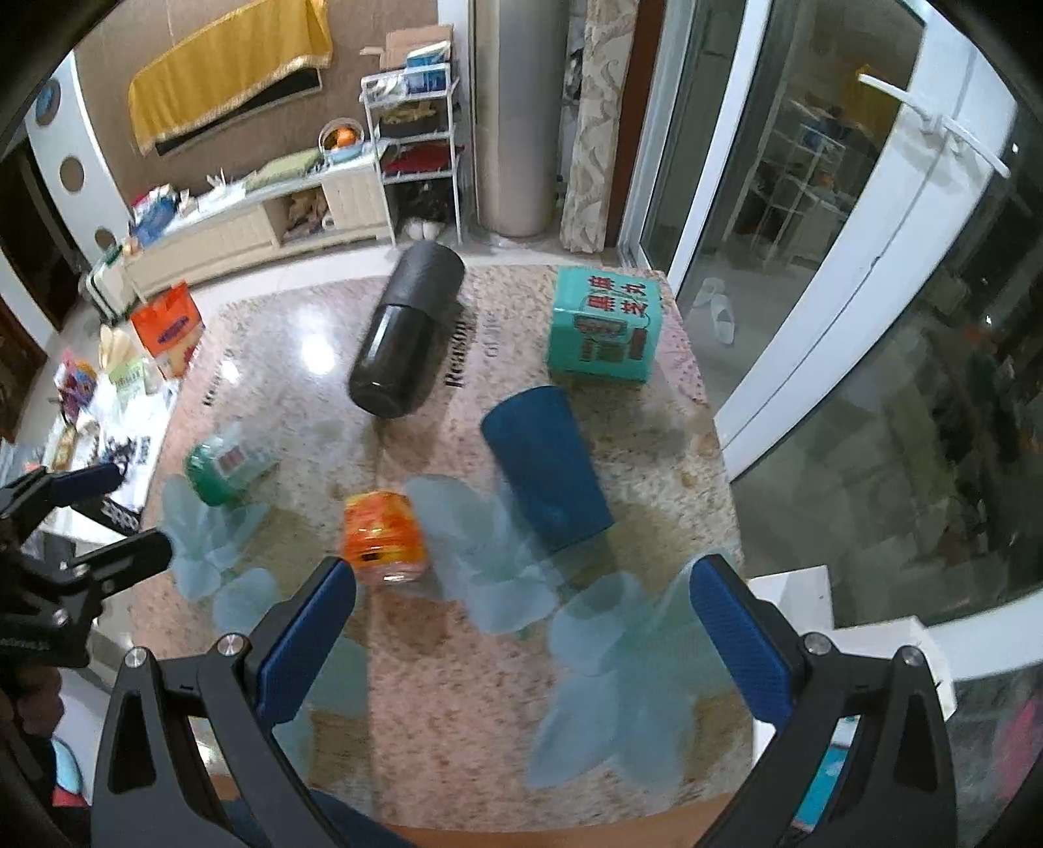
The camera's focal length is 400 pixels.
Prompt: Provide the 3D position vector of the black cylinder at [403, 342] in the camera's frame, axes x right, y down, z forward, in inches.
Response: (-4.2, -3.5, 13.1)

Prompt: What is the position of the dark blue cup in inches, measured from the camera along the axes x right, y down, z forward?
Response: (0.3, -0.1, 11.6)

